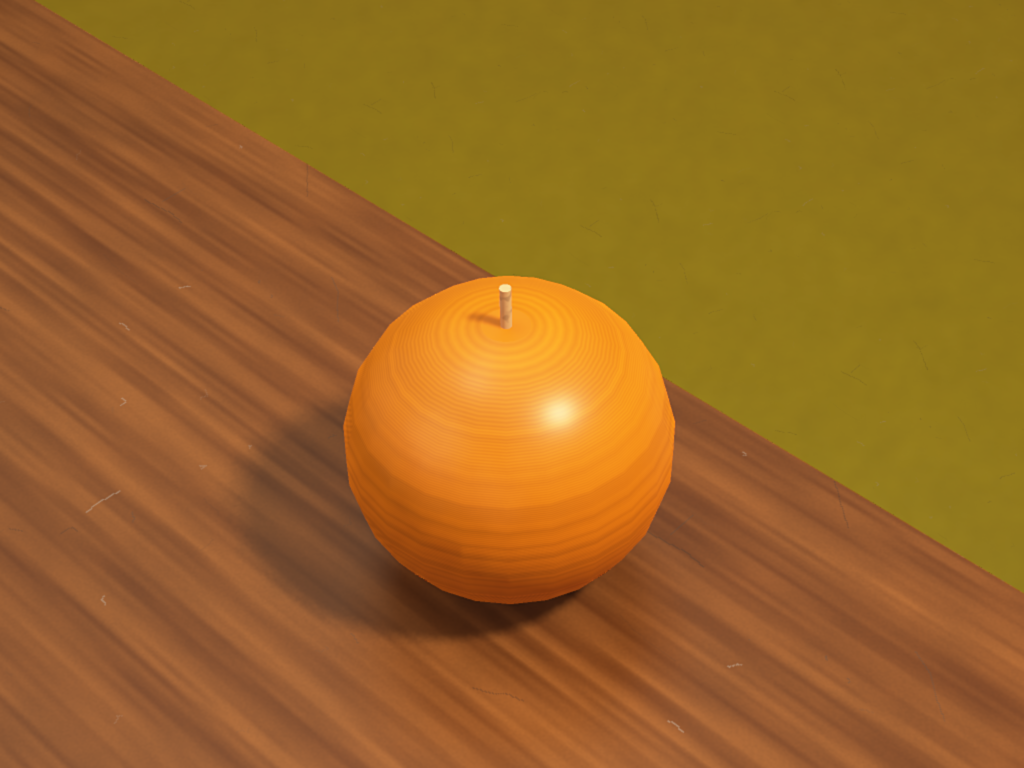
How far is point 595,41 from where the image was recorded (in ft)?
6.758

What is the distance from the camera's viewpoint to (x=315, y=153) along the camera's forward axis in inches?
75.23

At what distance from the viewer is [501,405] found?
1.184ft

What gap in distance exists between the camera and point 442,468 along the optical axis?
36.2 centimetres

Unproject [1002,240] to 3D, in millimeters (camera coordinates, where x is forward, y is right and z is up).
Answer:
(1783, 493, 144)

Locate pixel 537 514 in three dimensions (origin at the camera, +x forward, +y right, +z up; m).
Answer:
(0.362, 0.005, -0.027)

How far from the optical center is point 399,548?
0.379m

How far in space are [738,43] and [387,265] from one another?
64.05 inches

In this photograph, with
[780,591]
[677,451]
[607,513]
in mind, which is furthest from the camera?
[677,451]

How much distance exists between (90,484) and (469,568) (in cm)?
11.4

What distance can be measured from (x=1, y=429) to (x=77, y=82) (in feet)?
0.511

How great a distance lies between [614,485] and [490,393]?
0.032 metres

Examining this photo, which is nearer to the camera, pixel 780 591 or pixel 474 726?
pixel 474 726

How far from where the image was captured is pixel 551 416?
361 mm

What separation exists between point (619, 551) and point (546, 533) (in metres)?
0.023

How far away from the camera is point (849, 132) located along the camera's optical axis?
1921 mm

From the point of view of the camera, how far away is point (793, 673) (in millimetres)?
389

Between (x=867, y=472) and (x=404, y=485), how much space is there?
1.234 meters

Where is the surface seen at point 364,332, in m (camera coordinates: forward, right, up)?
(0.473, -0.039, 0.014)

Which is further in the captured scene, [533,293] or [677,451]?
[677,451]

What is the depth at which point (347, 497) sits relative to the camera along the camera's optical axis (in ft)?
1.410

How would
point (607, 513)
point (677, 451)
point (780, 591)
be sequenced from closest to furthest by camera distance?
point (607, 513) < point (780, 591) < point (677, 451)
